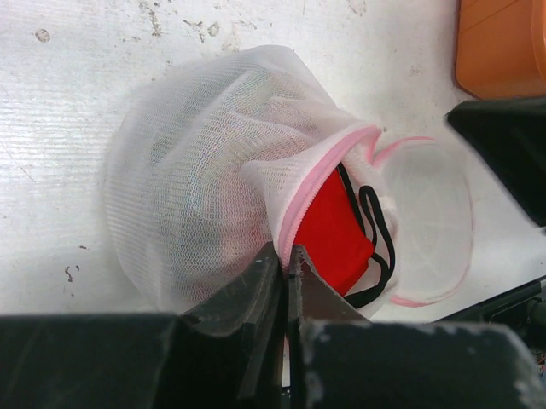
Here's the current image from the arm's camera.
(1) Which is the closer of the two, the point at x=73, y=185 or the point at x=314, y=172?
Solution: The point at x=314, y=172
(2) Find the depth of the point at x=494, y=83. No need to be exact.
Solution: About 13 inches
(3) Is the point at x=148, y=134 farther from the camera than the point at x=256, y=358?
Solution: Yep
(4) how far is the point at x=73, y=185 from the point at x=148, y=134 in real life
No need to be exact.
Solution: About 2 inches
(5) Along the viewing direction, how far away is the point at x=473, y=119? No need to be exact.
Solution: About 8 inches
(6) Quick one: depth of the point at x=149, y=48? No need to be exact.
Solution: About 9 inches
